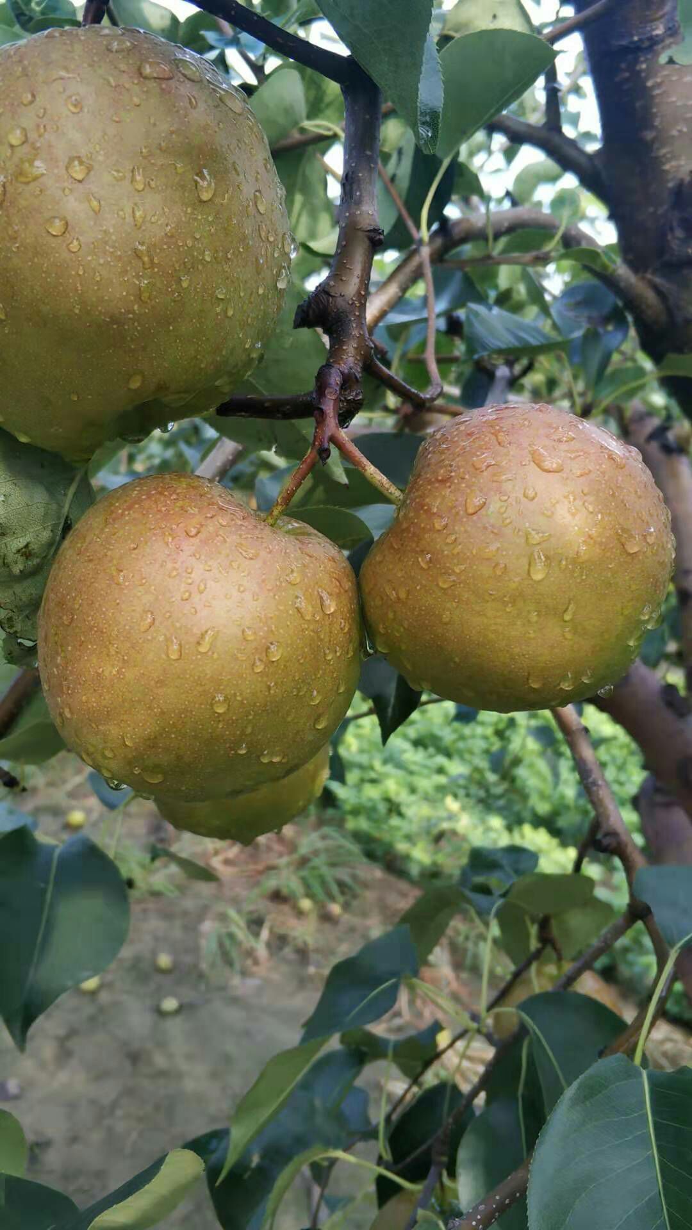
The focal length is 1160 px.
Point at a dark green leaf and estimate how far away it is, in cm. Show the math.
Location: (566, 1037)
Opposite edges: (546, 1112), (582, 995)
Size in pixels = √((582 − 546)² + (1112 − 995)²) = 122 px
Actual size ≈ 4.8 cm
Depth = focal length × actual size / size in pixels = 1160 × 4.8 / 122 = 45.6 cm
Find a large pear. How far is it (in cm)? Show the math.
Location: (196, 641)
Opposite edges: (56, 565), (341, 717)
Size in pixels = √((341 − 56)² + (717 − 565)²) = 323 px
Actual size ≈ 8.4 cm
Depth = focal length × actual size / size in pixels = 1160 × 8.4 / 323 = 30.2 cm
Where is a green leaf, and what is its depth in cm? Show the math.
Location: (268, 1096)
Opposite edges: (220, 1180), (318, 1037)
Size in pixels = √((318 − 220)² + (1180 − 1037)²) = 173 px
Actual size ≈ 6.4 cm
Depth = focal length × actual size / size in pixels = 1160 × 6.4 / 173 = 42.9 cm
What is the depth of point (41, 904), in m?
0.496
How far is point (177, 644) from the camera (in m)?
0.293
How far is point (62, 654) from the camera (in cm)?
30.7
